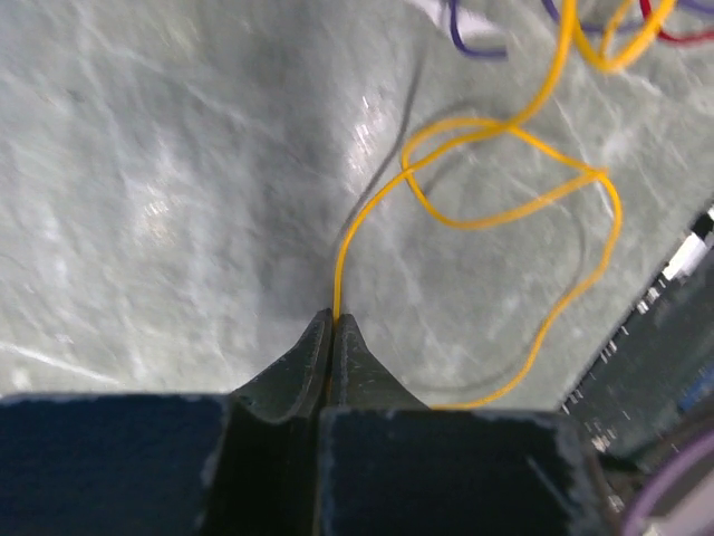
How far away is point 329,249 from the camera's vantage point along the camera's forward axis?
141mm

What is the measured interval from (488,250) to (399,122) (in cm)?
5.5

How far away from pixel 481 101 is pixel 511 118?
0.45 inches

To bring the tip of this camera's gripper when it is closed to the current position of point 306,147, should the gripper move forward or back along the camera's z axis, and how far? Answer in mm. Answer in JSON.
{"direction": "back", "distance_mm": 26}

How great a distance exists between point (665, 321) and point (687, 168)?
69mm

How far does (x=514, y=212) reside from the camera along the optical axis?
14.5cm

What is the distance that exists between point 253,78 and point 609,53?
0.100 metres

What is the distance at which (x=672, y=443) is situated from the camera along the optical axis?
0.221m

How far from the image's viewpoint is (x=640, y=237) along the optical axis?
15.9 centimetres

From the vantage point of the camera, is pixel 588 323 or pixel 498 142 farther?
pixel 588 323

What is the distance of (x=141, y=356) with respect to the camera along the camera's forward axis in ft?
0.491

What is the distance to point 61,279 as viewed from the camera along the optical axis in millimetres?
131

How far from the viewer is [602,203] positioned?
148 millimetres

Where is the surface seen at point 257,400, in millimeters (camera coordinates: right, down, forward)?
(-17, 23, 76)

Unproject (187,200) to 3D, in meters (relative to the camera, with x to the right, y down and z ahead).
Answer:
(-0.048, -0.020, 0.125)

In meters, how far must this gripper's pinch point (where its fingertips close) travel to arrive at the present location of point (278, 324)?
0.021

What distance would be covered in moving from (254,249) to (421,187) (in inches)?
2.17

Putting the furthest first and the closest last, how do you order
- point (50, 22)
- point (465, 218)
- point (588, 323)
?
point (588, 323) → point (465, 218) → point (50, 22)

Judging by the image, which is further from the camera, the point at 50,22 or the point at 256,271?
the point at 256,271

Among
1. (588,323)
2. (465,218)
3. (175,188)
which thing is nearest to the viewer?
(175,188)

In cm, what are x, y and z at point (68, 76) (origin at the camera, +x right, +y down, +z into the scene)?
(-7.0, -4.7, 10.5)

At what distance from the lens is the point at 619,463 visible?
0.229 metres

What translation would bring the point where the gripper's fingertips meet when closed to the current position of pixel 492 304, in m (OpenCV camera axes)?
(0.057, -0.005, 0.014)

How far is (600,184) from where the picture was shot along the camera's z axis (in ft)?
0.475

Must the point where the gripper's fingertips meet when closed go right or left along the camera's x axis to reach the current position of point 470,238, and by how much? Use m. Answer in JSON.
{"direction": "right", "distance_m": 0.044}

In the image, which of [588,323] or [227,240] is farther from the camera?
[588,323]
